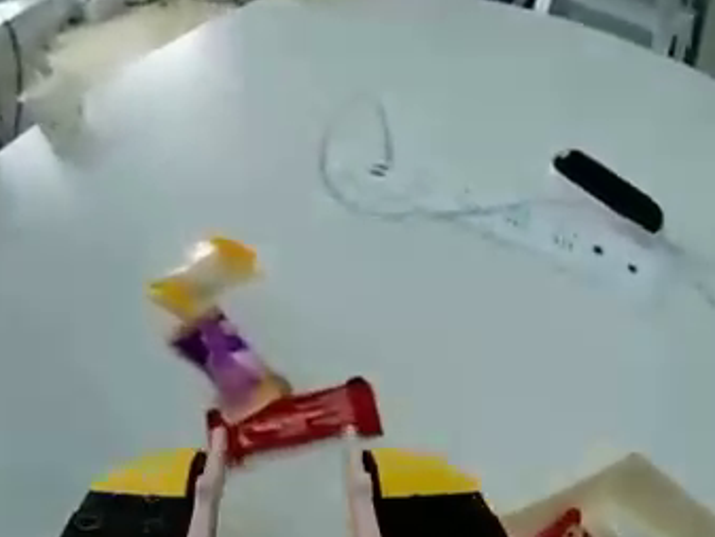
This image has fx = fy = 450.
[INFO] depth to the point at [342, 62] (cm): 61.1
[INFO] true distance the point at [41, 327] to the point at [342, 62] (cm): 52.6
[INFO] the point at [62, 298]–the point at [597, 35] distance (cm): 96.3
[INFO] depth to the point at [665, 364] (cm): 27.3
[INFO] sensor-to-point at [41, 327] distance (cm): 30.9
